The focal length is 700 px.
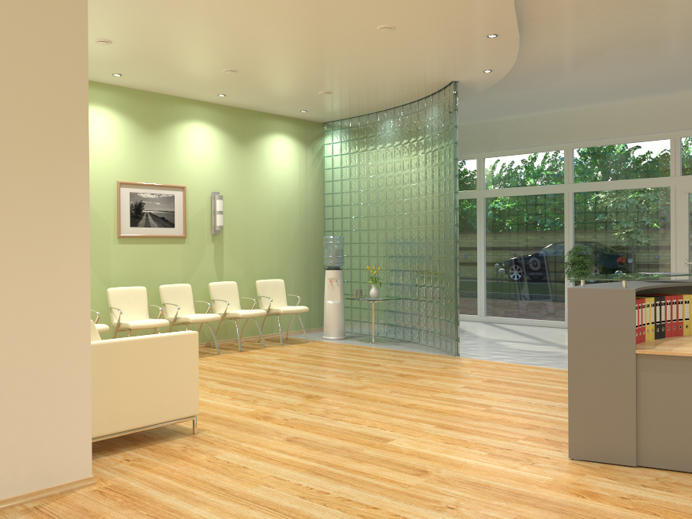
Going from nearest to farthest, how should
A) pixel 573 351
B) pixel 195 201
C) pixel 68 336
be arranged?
1. pixel 68 336
2. pixel 573 351
3. pixel 195 201

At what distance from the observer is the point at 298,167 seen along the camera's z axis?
10.9 m

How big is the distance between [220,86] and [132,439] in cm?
506

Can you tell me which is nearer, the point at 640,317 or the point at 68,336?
the point at 68,336

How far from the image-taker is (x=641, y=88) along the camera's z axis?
9.57 m

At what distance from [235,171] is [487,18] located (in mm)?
4827

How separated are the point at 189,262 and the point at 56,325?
557 centimetres

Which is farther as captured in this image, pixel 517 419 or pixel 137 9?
pixel 137 9

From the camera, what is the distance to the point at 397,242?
1007 centimetres

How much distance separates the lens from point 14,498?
369cm

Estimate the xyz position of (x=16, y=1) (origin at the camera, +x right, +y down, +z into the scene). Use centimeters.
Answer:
(-174, -136, 368)

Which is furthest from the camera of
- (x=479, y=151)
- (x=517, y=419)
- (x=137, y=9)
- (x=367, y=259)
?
(x=479, y=151)

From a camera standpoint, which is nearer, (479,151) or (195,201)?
(195,201)

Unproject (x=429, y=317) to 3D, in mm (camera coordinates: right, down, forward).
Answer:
(1116, 782, 9386)

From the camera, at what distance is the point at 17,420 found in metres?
3.71

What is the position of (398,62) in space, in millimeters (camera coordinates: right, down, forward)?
(571, -2146, 7579)

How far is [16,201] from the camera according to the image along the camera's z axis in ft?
12.1

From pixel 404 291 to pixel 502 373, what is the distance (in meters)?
2.79

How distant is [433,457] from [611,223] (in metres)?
7.54

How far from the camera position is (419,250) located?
31.5ft

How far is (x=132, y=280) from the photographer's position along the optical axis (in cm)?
877

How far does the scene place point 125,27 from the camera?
6.33 metres

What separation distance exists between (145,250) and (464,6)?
5094mm
